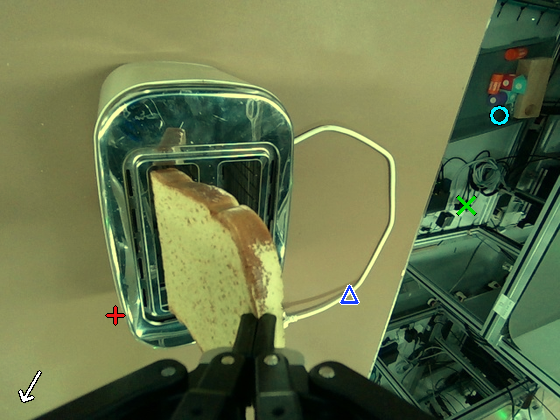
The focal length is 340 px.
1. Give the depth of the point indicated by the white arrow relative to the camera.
49.3 centimeters
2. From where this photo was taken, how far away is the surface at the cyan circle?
159.6 centimeters
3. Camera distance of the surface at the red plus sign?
49.6 centimeters
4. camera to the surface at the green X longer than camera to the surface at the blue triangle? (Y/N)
Y
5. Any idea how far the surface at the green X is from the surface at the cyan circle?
48.9 centimeters
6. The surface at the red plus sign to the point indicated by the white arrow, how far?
18.2 centimeters
